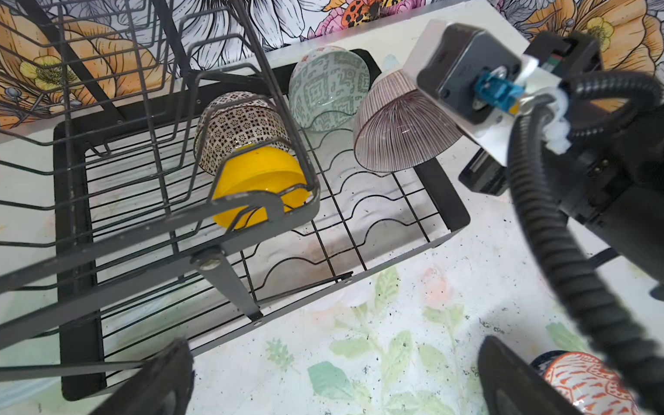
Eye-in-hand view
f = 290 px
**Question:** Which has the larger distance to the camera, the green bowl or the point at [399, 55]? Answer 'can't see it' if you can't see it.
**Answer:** the point at [399, 55]

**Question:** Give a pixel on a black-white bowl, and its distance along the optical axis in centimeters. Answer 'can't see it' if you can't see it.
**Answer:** [241, 128], 31.6cm

